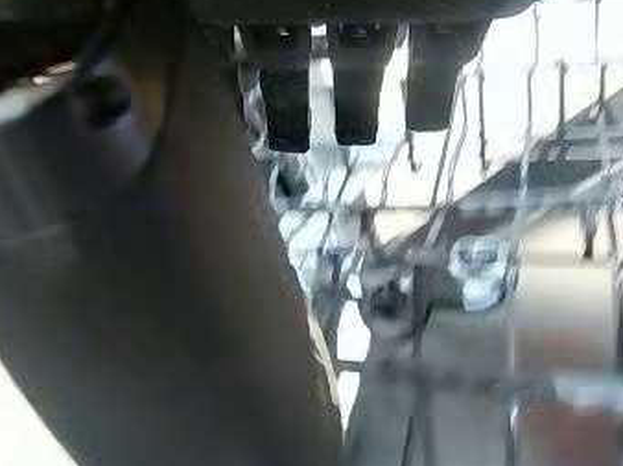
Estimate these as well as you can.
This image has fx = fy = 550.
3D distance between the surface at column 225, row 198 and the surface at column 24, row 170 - 0.02 m
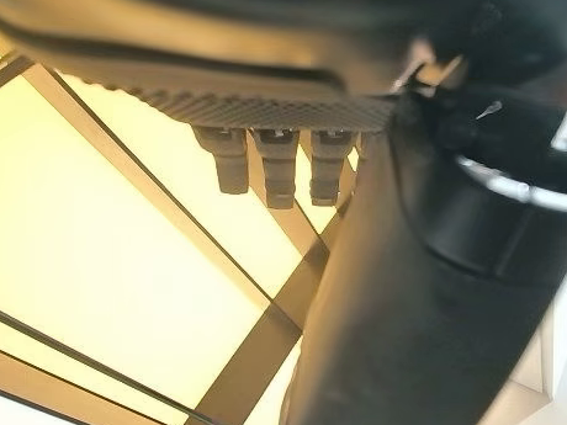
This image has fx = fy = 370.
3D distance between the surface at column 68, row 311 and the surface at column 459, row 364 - 0.60 m
